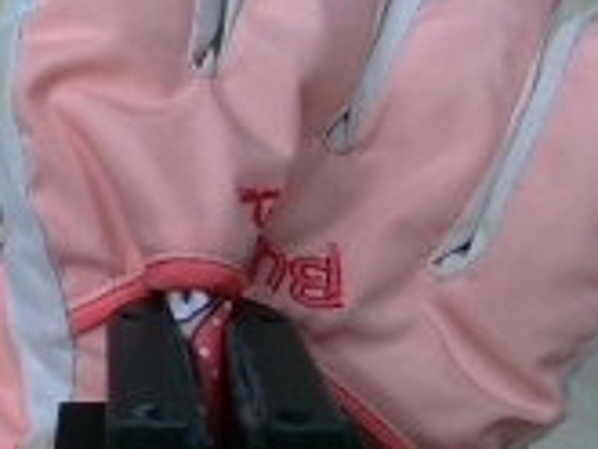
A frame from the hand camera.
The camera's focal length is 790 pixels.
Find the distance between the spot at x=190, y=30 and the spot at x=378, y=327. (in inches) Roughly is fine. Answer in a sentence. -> The distance of the spot at x=190, y=30 from the spot at x=378, y=327 is about 2 in.
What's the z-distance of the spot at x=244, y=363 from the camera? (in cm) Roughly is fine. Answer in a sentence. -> The spot at x=244, y=363 is at a depth of 9 cm.
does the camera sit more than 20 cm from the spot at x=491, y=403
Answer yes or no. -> No.
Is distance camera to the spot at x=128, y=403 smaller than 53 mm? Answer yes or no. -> No.
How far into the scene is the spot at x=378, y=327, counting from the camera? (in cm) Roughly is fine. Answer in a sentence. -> Looking through the camera, the spot at x=378, y=327 is about 11 cm away.
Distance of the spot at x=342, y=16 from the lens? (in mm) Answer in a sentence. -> The spot at x=342, y=16 lies at roughly 110 mm from the camera.
